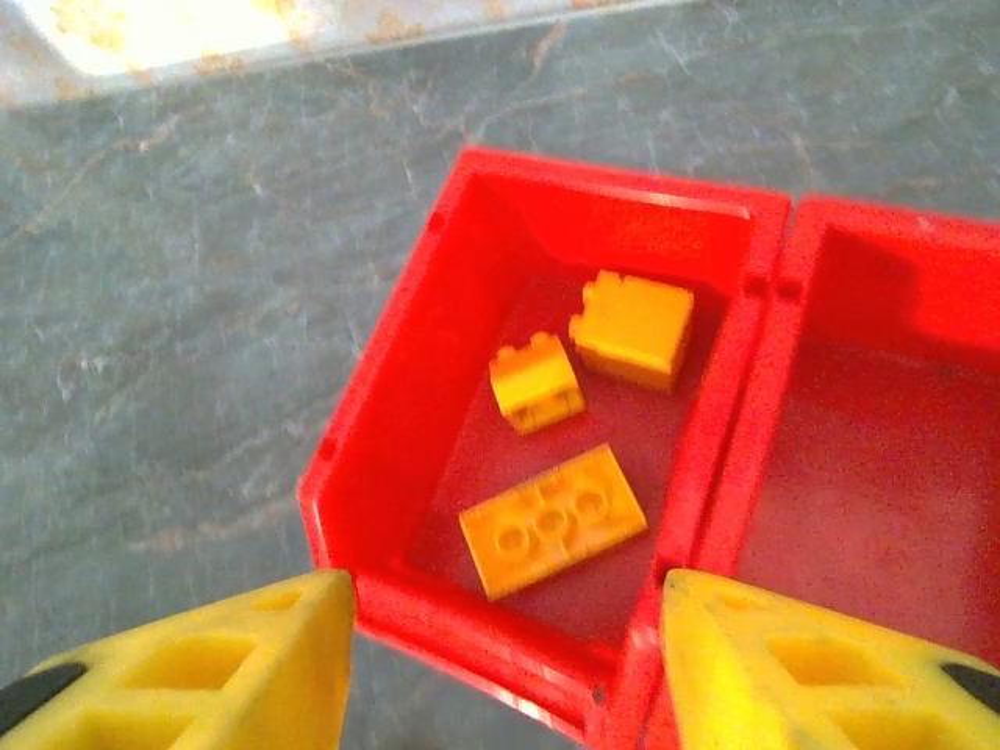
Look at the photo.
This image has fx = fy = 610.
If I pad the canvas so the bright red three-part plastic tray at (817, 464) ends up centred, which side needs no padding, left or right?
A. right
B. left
B
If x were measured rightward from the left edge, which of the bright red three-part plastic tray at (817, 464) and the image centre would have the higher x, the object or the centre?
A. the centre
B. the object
B
